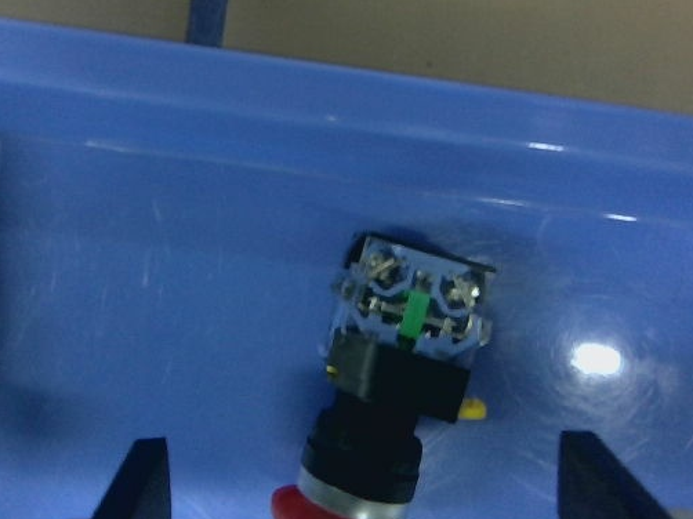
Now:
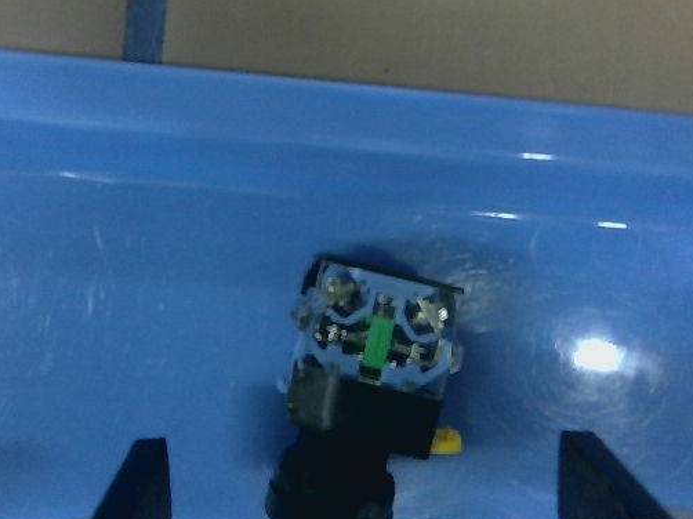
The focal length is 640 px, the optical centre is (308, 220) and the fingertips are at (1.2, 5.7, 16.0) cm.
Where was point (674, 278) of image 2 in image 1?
[687, 272]
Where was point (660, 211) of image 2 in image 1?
[678, 208]
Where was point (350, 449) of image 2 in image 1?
[384, 410]
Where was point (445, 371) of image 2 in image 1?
[474, 344]
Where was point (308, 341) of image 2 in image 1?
[351, 310]
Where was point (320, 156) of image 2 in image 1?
[369, 141]
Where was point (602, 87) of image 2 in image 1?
[627, 89]
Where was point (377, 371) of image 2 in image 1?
[413, 341]
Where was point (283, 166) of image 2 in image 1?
[333, 149]
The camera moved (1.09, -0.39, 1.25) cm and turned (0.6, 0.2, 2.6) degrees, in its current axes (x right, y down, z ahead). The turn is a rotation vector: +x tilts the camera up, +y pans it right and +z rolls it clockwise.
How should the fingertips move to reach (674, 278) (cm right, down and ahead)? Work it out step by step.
Match in image 1: (687, 272)
Lens distortion: small
Without the rotation = (687, 272) rotated by (-0.6, -0.2, -2.6) degrees = (686, 261)
Parallax in y = 261 - 278 = -17 px
Pixels from centre = 261 - 220 = 41 px
Depth = (focal length * move down - pixels from centre * move ahead) / parallax = (640 * (-0.39) - 41 * 1.25) / (-17) = (-249.6 - 51.25) / (-17) = -300.85 / (-17) = 17.7 cm
Right of the camera = (x - centre x) * depth / focal length = (674 - 308) * 17.7 / 640 = 10.1 cm
Down from the camera = (y - centre y) * depth / focal length = (278 - 220) * 17.7 / 640 = 1.6 cm
From the fingertips = (right, down, depth) - fingertips = (10.1, 1.6, 17.7) - (1.2, 5.7, 16.0) = (8.9, -4.1, 1.7) cm
Between the fingers? no
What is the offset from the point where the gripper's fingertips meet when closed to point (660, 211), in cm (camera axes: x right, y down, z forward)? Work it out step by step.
Match in image 1: (678, 208)
Lens distortion: small
Without the rotation = (678, 208) rotated by (-0.6, -0.2, -2.6) degrees = (674, 198)
Parallax in x = 674 - 660 = 14 px
Pixels from centre = 674 - 308 = 366 px
Depth = (focal length * move right - pixels from centre * move ahead) / parallax = (640 * 1.09 - 366 * 1.25) / 14 = (697.6 - 457.5) / 14 = 240.1 / 14 = 17.1 cm
Right of the camera = (x - centre x) * depth / focal length = (660 - 308) * 17.1 / 640 = 9.4 cm
Down from the camera = (y - centre y) * depth / focal length = (211 - 220) * 17.1 / 640 = -0.2 cm
From the fingertips = (right, down, depth) - fingertips = (9.4, -0.2, 17.1) - (1.2, 5.7, 16.0) = (8.2, -5.9, 1.1) cm
Between the fingers? no
